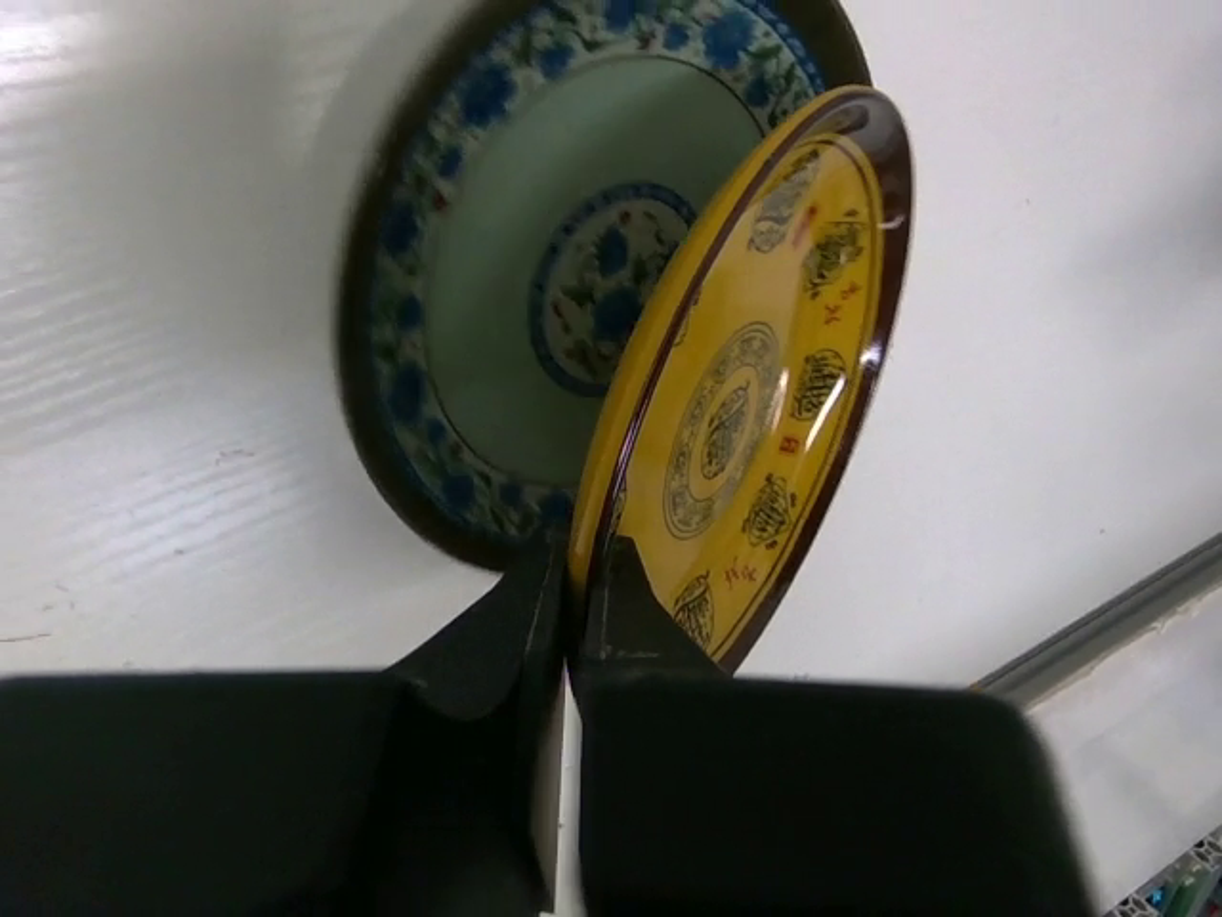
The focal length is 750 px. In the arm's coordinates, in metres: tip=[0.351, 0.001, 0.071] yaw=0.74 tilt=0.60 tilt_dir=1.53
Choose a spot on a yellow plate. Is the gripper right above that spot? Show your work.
Yellow plate: pixel (755, 383)
Where the gripper would land: (497, 443)
Offset right in the picture ≈ 0.065 m
Offset up in the picture ≈ 0.013 m
Picture right, in the arm's axes = (cos(yaw), sin(yaw)) = (cos(0.74), sin(0.74)) = (0.738, 0.674)
Picture up, in the arm's axes = (-sin(yaw), cos(yaw)) = (-0.674, 0.738)
Move = offset right · picture right + offset up · picture up = 0.065 · (0.738, 0.674) + 0.013 · (-0.674, 0.738) = (0.039, 0.053) m
Goal = tip + move = (0.351, 0.001) + (0.039, 0.053) = (0.390, 0.054) m
Length of the move = √(0.039² + 0.053²) = 0.066 m
Lined up (within 0.02 m)? 0.066 ≥ 0.02, so no
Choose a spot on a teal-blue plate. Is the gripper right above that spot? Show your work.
Teal-blue plate: pixel (516, 249)
Where the gripper would land: (497, 443)
Offset right in the picture ≈ 0.008 m
Offset up in the picture ≈ 0.048 m
Picture right, in the arm's axes = (cos(yaw), sin(yaw)) = (cos(0.74), sin(0.74)) = (0.738, 0.674)
Picture up, in the arm's axes = (-sin(yaw), cos(yaw)) = (-0.674, 0.738)
Move = offset right · picture right + offset up · picture up = 0.008 · (0.738, 0.674) + 0.048 · (-0.674, 0.738) = (-0.026, 0.041) m
Goal = tip + move = (0.351, 0.001) + (-0.026, 0.041) = (0.325, 0.042) m
Length of the move = √((-0.026)² + 0.041²) = 0.049 m
Lined up (within 0.02 m)? 0.049 ≥ 0.02, so no
